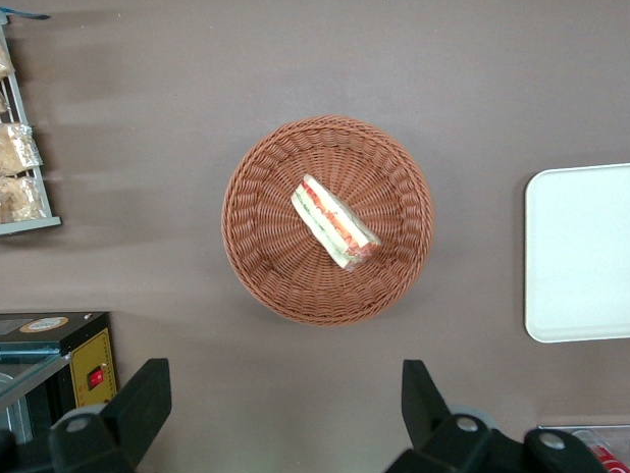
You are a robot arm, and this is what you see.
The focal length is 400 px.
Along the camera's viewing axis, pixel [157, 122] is 59.2 cm out.
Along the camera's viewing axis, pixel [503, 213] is 58.6 cm out.
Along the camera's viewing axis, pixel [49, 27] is 57.9 cm out.
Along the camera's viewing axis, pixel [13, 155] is 57.1 cm out.
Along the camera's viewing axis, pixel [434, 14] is 54.6 cm out.
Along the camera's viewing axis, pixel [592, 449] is 61.5 cm out.
